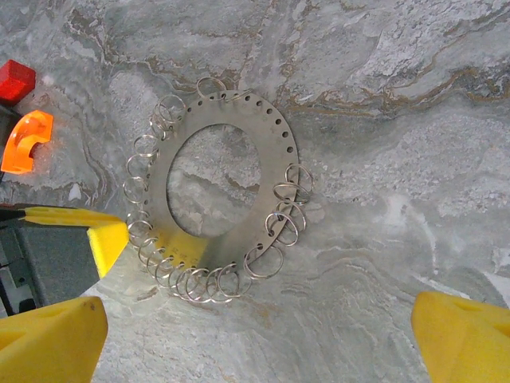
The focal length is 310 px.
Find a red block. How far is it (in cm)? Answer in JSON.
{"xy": [17, 76], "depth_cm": 39.2}
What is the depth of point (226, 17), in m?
0.26
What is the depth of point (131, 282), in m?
0.26
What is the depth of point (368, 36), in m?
0.19
